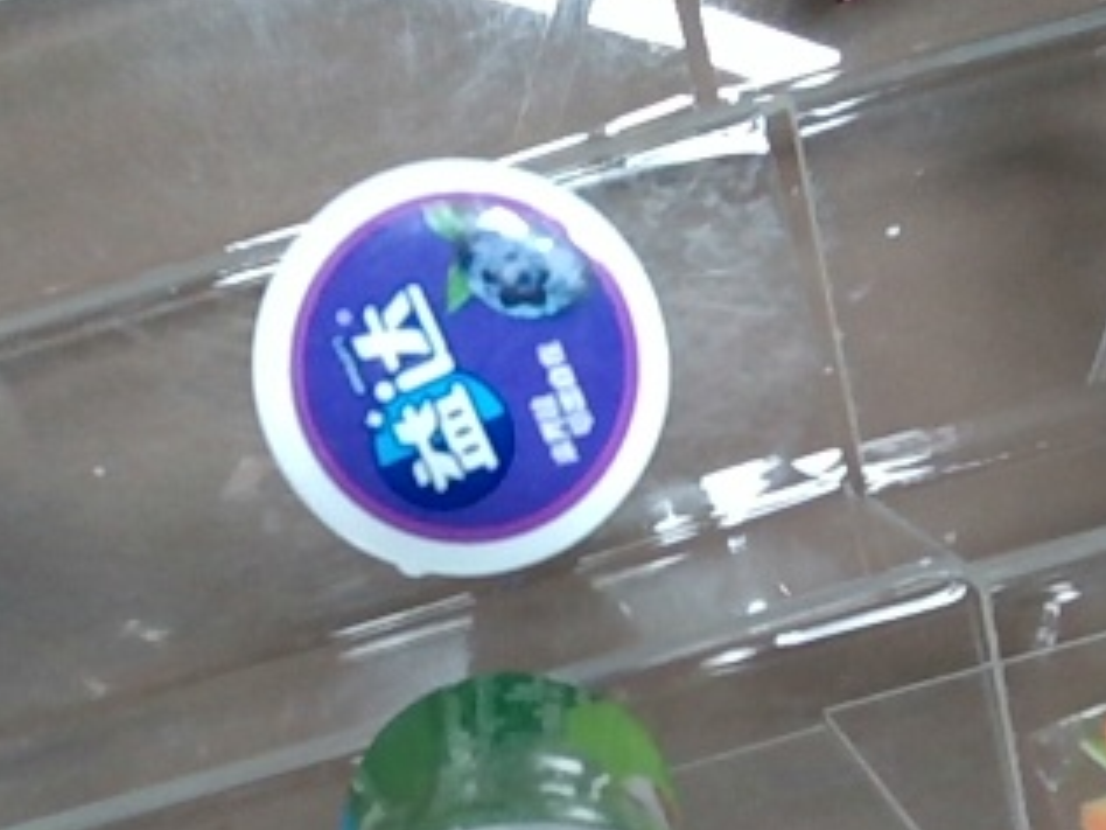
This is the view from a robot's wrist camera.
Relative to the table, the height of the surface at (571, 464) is 17.0 centimetres.
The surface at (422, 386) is 17.0 centimetres above the table.
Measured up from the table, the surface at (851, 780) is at 13.5 centimetres.
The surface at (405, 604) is 0.0 centimetres above the table.
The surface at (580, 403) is 17.0 centimetres above the table.
